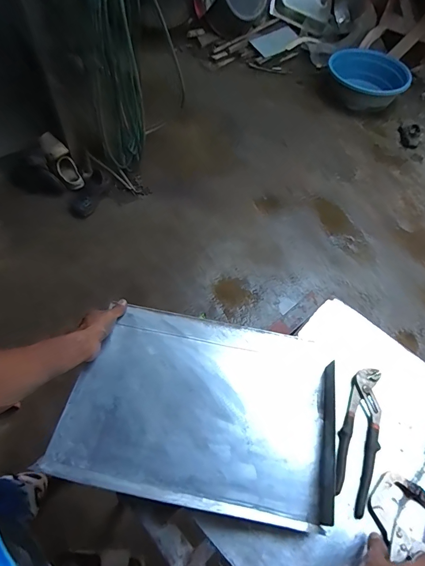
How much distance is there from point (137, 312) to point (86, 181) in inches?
56.85

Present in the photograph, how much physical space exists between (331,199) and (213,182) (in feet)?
2.453

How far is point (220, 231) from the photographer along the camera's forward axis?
2.098m

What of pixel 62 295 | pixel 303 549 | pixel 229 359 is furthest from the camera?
pixel 62 295

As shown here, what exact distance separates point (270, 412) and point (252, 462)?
9.4 cm

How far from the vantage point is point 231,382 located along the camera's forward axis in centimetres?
65.9

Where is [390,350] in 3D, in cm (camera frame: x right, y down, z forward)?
(36.8, 13.9, 72.5)

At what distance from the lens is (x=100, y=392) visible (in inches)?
24.80

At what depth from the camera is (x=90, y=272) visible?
2.138 m

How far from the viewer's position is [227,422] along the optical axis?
61.6cm

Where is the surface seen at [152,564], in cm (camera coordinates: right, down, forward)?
(-20.1, 93.6, 116.8)

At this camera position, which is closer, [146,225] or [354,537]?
[354,537]

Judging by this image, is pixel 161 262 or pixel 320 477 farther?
pixel 161 262

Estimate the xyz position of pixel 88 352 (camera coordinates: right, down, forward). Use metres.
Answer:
(-0.216, 0.121, 0.611)

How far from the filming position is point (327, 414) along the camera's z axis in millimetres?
618

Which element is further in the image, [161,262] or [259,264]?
[161,262]

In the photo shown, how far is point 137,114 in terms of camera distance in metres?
2.025

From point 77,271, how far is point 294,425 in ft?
5.864

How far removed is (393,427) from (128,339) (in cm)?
51.9

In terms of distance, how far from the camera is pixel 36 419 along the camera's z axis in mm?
1382

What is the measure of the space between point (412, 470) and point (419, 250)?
70.41 inches

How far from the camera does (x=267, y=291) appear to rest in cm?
180.2

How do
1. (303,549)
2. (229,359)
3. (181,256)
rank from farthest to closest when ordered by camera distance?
(181,256), (229,359), (303,549)
